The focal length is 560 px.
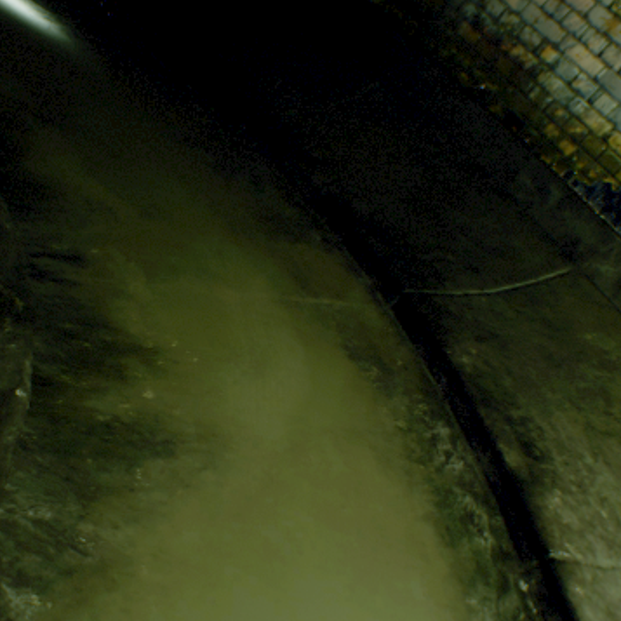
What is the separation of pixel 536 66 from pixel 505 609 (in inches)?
126

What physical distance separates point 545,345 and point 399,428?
1309 millimetres

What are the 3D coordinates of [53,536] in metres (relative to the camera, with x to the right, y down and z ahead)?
(-0.50, 0.44, 0.99)

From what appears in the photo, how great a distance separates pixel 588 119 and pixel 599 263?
0.87 metres

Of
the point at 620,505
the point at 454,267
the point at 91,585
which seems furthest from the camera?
the point at 454,267

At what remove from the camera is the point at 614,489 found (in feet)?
7.97

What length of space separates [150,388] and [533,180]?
3078mm

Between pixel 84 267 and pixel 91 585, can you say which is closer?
pixel 91 585

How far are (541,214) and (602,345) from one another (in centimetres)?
96

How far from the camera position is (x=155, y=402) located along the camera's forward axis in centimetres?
139

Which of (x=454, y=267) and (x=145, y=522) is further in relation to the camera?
(x=454, y=267)

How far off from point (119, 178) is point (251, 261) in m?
0.58

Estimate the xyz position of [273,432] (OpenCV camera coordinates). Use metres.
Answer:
(-0.11, 0.36, 1.60)

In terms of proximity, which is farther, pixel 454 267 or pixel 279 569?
pixel 454 267

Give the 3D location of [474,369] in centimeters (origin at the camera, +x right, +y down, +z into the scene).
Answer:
(68, 26, 249)

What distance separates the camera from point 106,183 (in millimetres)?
1916

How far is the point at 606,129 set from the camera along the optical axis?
3.61 m

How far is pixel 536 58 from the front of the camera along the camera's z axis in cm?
374

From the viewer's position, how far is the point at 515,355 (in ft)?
9.25

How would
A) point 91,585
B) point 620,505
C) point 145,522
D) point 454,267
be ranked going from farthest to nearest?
point 454,267 > point 620,505 > point 145,522 > point 91,585

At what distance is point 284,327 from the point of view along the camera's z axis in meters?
2.02

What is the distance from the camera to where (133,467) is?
1.21m

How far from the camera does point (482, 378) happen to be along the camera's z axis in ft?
8.15
